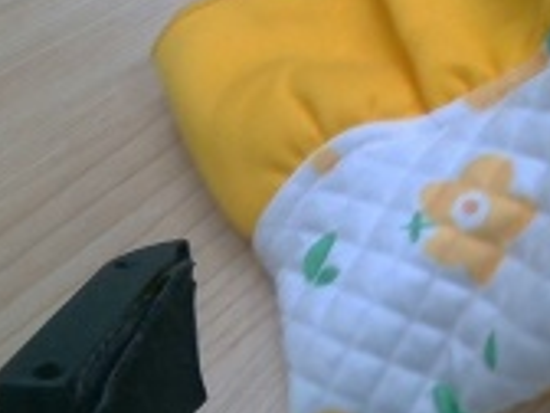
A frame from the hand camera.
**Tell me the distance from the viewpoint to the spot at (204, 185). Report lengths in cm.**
Approximately 22.3cm.

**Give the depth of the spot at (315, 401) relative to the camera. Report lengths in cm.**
Approximately 17.2cm.

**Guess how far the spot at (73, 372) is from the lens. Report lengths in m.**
Approximately 0.070m.

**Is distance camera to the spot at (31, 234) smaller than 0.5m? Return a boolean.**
True

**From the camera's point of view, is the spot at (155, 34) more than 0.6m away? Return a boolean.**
False

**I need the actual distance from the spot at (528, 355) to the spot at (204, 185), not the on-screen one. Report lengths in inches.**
Approximately 4.5in.

